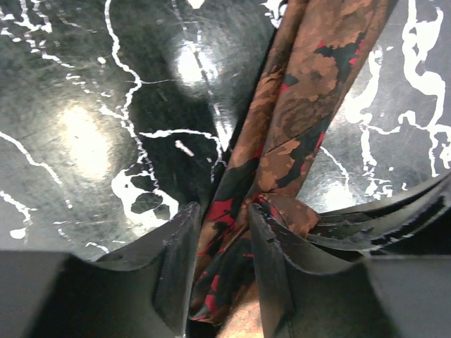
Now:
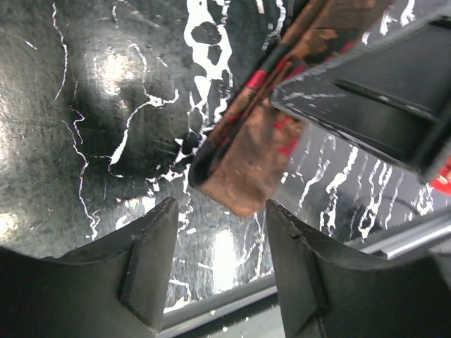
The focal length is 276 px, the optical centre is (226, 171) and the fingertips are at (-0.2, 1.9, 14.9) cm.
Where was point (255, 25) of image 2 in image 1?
[190, 170]
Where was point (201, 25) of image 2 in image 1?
[137, 200]
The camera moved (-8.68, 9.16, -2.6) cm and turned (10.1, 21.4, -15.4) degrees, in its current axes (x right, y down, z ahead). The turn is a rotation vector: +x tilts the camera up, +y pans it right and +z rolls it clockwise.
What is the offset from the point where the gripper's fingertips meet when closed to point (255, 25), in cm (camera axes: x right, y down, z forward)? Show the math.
In image 1: (190, 170)
Lens distortion: small
With the camera's turn undone = (190, 170) rotated by (-10.1, -21.4, 15.4) degrees = (69, 196)
Shift in x = 69 − 255 = -186 px
Pixels from centre = 69 − 226 = -157 px
Depth = (focal length × move right − pixels from centre × move ahead) ÷ shift = (276 × (-8.68) − (-157) × (-2.6)) ÷ (-186) = (-2395.68 − 408.2) ÷ (-186) = -2803.88 ÷ (-186) = 15.1 cm
Right of the camera = (x − centre x) × depth ÷ focal length = (255 − 226) × 15.1 ÷ 276 = 1.6 cm
Down from the camera = (y − centre y) × depth ÷ focal length = (25 − 171) × 15.1 ÷ 276 = -8.0 cm
Offset = (right, down, depth) − fingertips = (1.6, -8.0, 15.1) − (-0.2, 1.9, 14.9) = (1.8, -9.9, 0.2) cm
Would the fingertips close on that exact spot? no
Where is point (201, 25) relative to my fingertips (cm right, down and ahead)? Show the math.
In image 1: (137, 200)
Lens distortion: small
With the camera's turn undone = (137, 200) rotated by (-10.1, -21.4, 15.4) degrees = (-18, 215)
Shift in x = -18 − 201 = -219 px
Pixels from centre = -18 − 226 = -244 px
Depth = (focal length × move right − pixels from centre × move ahead) ÷ shift = (276 × (-8.68) − (-244) × (-2.6)) ÷ (-219) = (-2395.68 − 634.4) ÷ (-219) = -3030.08 ÷ (-219) = 13.8 cm
Right of the camera = (x − centre x) × depth ÷ focal length = (201 − 226) × 13.8 ÷ 276 = -1.2 cm
Down from the camera = (y − centre y) × depth ÷ focal length = (25 − 171) × 13.8 ÷ 276 = -7.3 cm
Offset = (right, down, depth) − fingertips = (-1.2, -7.3, 13.8) − (-0.2, 1.9, 14.9) = (-1.0, -9.2, -1.1) cm
Would the fingertips close on that exact spot? no
